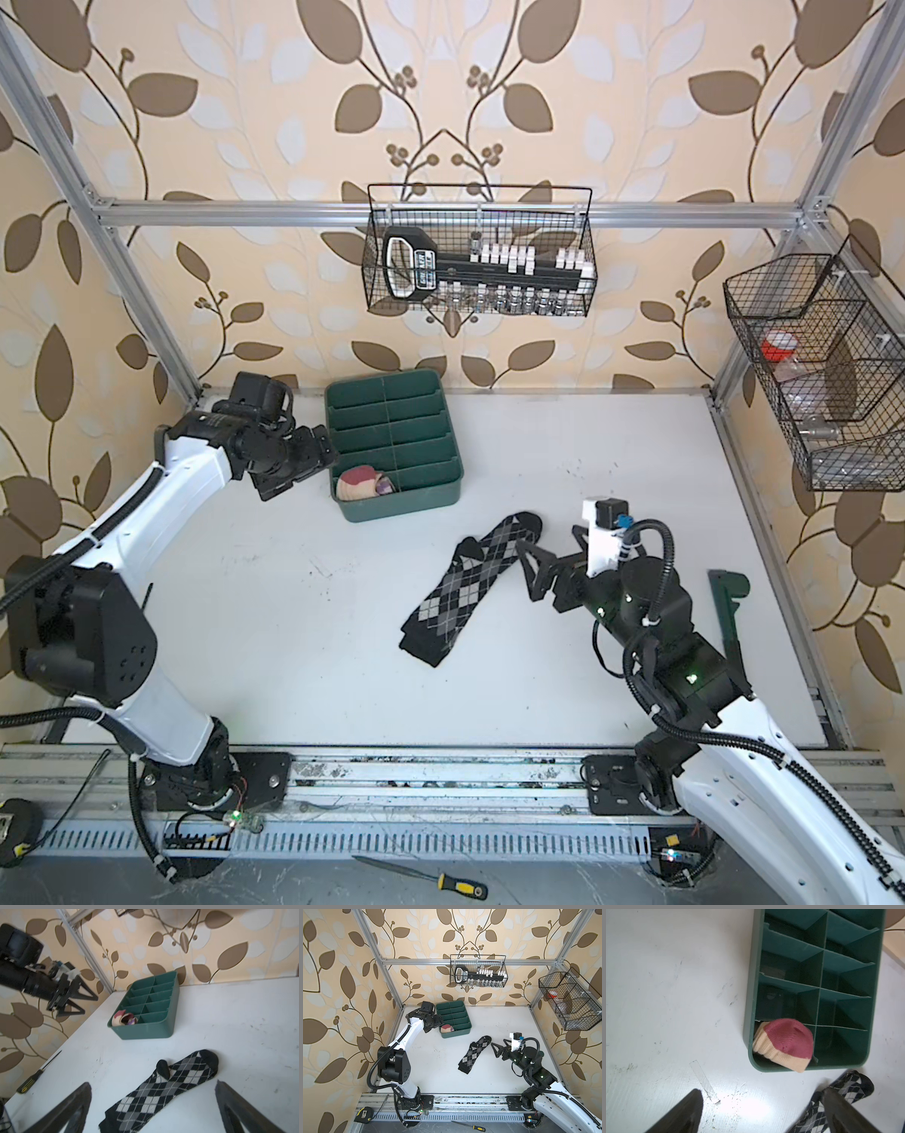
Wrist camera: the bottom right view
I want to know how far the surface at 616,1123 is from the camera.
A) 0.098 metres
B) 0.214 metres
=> B
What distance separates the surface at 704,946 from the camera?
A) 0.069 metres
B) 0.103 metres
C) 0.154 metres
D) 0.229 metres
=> D
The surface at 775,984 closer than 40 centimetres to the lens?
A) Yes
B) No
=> A
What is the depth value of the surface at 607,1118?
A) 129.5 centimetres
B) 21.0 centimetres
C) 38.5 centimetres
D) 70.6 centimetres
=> B
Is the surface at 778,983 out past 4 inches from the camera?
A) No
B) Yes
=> B
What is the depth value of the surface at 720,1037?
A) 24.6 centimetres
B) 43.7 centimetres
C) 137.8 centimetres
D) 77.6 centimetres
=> A
